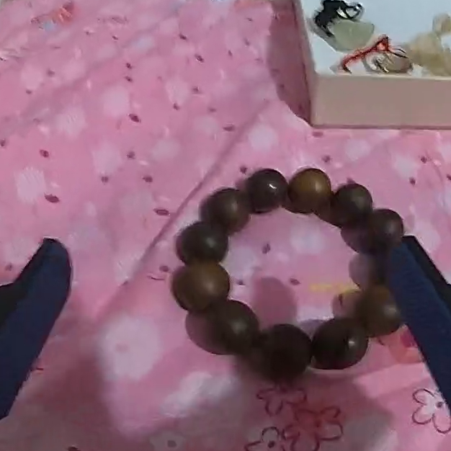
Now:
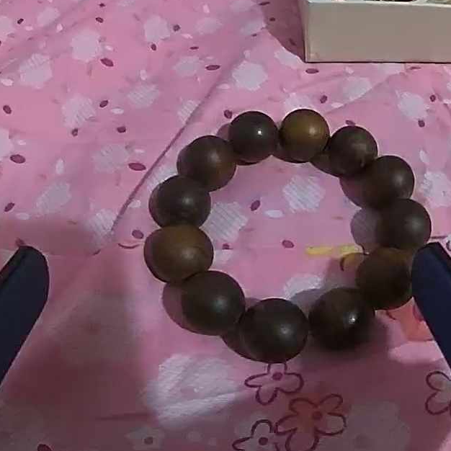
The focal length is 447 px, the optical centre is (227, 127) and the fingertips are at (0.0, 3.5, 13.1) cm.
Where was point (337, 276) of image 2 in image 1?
[336, 308]
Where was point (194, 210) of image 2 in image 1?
[216, 249]
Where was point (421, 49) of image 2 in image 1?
[414, 115]
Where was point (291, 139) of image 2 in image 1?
[299, 193]
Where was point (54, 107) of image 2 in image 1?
[86, 155]
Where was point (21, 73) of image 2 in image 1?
[57, 122]
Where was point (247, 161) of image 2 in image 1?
[259, 211]
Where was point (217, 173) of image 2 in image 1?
[236, 220]
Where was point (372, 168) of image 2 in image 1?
[369, 219]
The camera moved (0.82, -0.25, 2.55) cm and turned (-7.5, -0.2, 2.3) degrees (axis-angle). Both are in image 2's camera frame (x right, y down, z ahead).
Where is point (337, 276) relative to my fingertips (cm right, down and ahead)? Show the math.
Same point in image 1: (336, 308)
Lens distortion: too large to triangulate
Depth by eye: about 13.4 cm
Right of the camera: about 3.5 cm
Down from the camera: about 4.8 cm
From the fingertips = (right, down, depth) - fingertips = (3.5, 4.8, 13.4) - (0.0, 3.5, 13.1) = (3.5, 1.3, 0.3) cm
Would closing now pinch that exact spot? maybe
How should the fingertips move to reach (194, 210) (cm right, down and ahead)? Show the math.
Same point in image 1: (216, 249)
Lens distortion: small
Without the rotation = (216, 249) rotated by (7.5, 0.2, -2.3) degrees = (221, 188)
Shift in x = 221 - 194 = 27 px
Pixels from centre = 221 - 227 = -6 px
Depth = (focal length * move right - pixels from centre * move ahead) / shift = (447 * 0.82 - (-6) * 2.55) / 27 = (366.54 - (-15.3)) / 27 = 381.84 / 27 = 14.1 cm
Right of the camera = (x - centre x) * depth / focal length = (194 - 227) * 14.1 / 447 = -1.0 cm
Down from the camera = (y - centre y) * depth / focal length = (210 - 127) * 14.1 / 447 = 2.6 cm
From the fingertips = (right, down, depth) - fingertips = (-1.0, 2.6, 14.1) - (0.0, 3.5, 13.1) = (-1.0, -0.9, 1.0) cm
Would closing now pinch that exact spot? maybe
